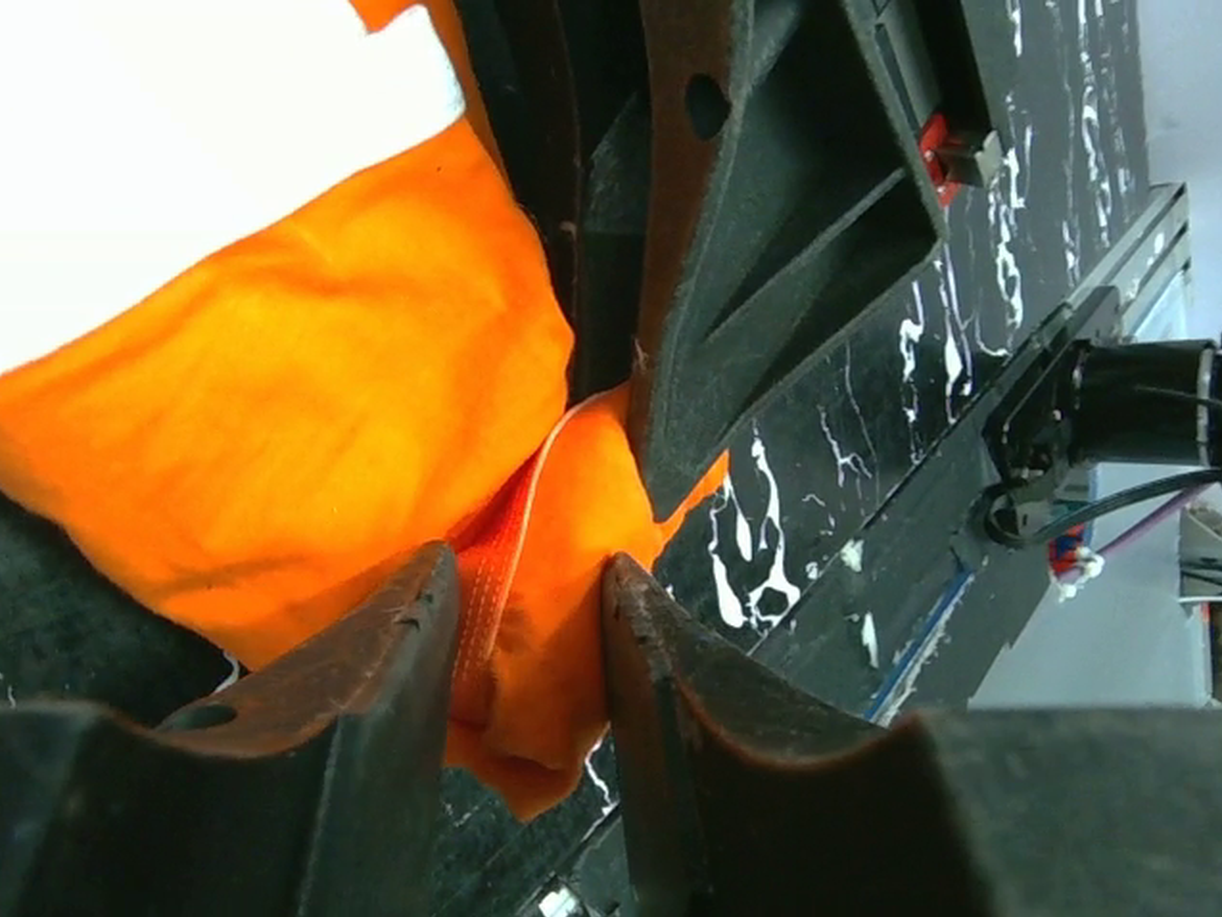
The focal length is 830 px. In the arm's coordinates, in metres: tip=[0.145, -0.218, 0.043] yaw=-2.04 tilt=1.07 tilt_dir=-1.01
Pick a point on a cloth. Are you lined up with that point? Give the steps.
Cloth: at (156, 250)
Where the gripper would land if it went straight down: (526, 566)
Error right in the picture ≈ -0.061 m
Error up in the picture ≈ 0.048 m
Picture right, in the arm's axes = (cos(yaw), sin(yaw)) = (cos(-2.04), sin(-2.04)) = (-0.452, -0.892)
Picture up, in the arm's axes = (-sin(yaw), cos(yaw)) = (0.892, -0.452)
Move = error right × picture right + error up × picture up = -0.061 × (-0.452, -0.892) + 0.048 × (0.892, -0.452) = (0.070, 0.033) m
Target = tip + move = (0.145, -0.218) + (0.070, 0.033) = (0.215, -0.185) m
Distance to move = √(0.070² + 0.033²) = 0.077 m
Lined up (within 0.02 m)? 0.077 ≥ 0.02, so no
